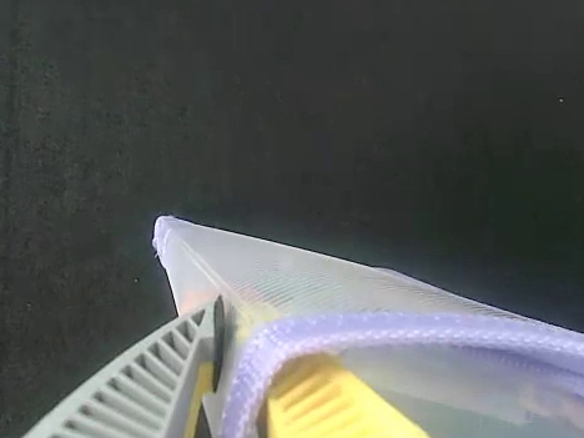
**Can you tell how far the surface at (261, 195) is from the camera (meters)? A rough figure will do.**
Estimated at 0.33 m.

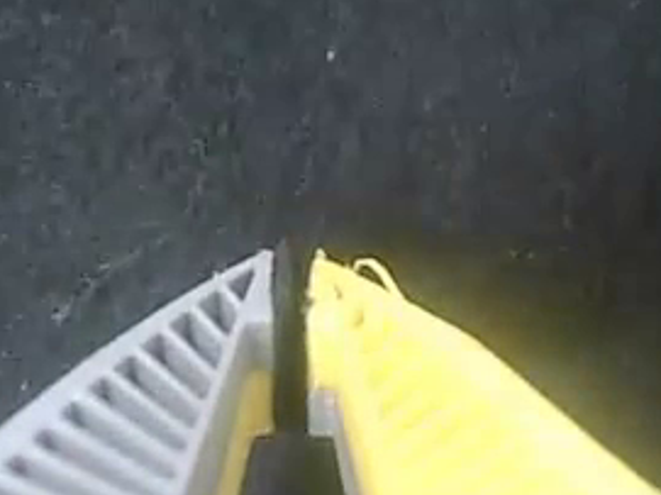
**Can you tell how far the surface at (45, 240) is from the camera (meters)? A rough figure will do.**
Estimated at 0.15 m.

